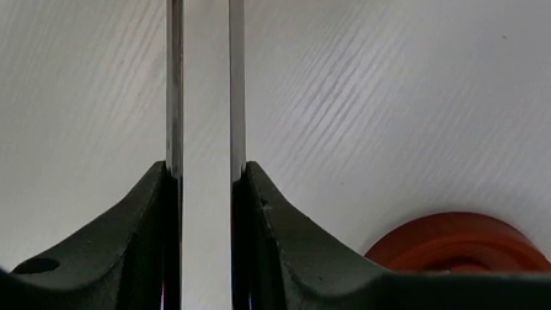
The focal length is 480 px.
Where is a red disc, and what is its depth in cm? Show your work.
Position in the image: (456, 242)
Edges: (376, 242), (530, 242)
Apparent span = 530 − 376 = 154 px
Physical span ≈ 7.9 cm
Depth = focal length × physical span ÷ apparent span = 480 × 7.9 ÷ 154 = 24.6 cm
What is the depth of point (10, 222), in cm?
27.2
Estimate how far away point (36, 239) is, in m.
0.275
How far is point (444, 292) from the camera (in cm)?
3.3
